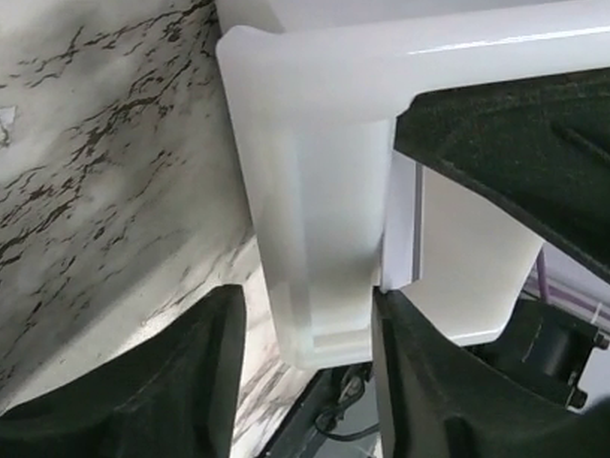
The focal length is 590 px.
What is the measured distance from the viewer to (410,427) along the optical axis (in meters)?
0.09

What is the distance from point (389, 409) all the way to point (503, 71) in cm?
7.0

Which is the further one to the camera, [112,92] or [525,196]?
[525,196]

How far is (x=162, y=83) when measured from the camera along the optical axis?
0.405 ft

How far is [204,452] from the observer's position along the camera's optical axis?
10.7 centimetres

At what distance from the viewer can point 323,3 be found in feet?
0.34

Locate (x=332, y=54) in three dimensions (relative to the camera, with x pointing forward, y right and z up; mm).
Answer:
(93, 4, 28)

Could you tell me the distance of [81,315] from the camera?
13.6 cm

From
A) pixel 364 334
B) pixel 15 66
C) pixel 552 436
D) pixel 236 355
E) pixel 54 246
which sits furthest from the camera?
pixel 364 334

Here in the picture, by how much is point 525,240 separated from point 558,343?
25.7 centimetres

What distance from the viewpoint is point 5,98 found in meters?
0.09

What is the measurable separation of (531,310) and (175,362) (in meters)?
0.38

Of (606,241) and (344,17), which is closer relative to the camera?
(344,17)

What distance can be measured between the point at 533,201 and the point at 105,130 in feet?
0.32

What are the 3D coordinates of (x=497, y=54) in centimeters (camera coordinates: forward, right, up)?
(9.6, 3.2, 2.9)

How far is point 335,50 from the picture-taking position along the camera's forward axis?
9.3cm

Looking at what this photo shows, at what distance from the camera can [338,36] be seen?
94mm

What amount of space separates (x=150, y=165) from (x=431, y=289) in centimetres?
9.8

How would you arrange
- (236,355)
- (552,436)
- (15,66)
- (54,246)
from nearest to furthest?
1. (552,436)
2. (15,66)
3. (54,246)
4. (236,355)

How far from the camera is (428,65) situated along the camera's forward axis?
0.10 metres

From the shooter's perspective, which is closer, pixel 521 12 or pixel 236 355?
pixel 521 12

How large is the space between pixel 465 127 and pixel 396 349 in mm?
51

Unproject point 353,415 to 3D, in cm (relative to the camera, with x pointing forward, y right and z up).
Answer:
(50.6, 4.2, -16.1)
